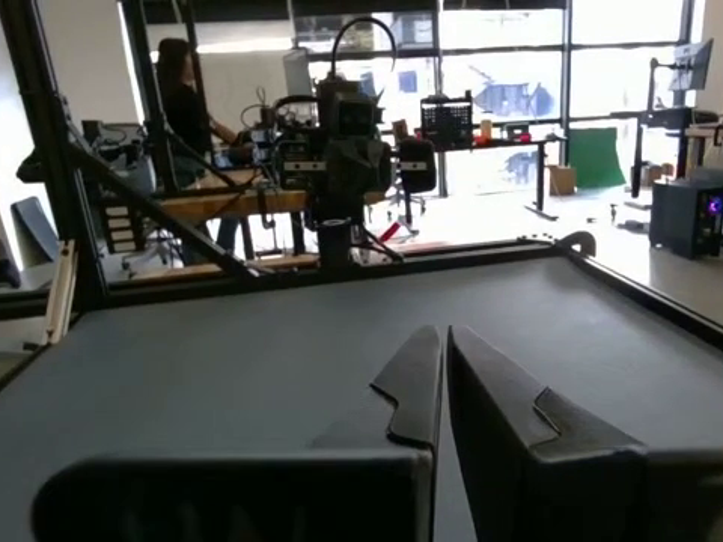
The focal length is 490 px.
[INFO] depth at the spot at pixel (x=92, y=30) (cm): 363.9
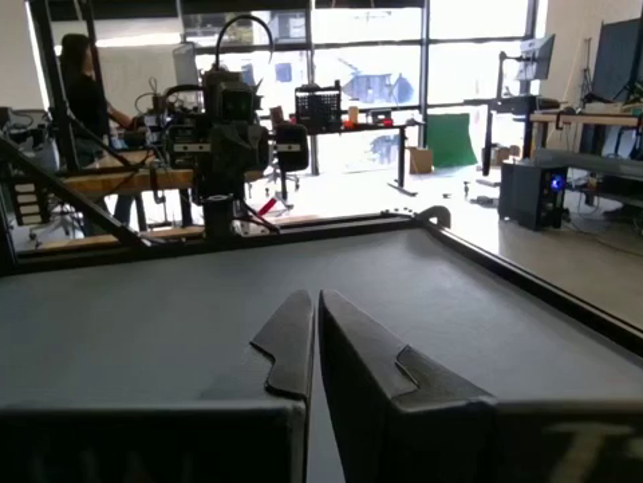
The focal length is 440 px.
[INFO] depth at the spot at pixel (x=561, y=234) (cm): 359.5
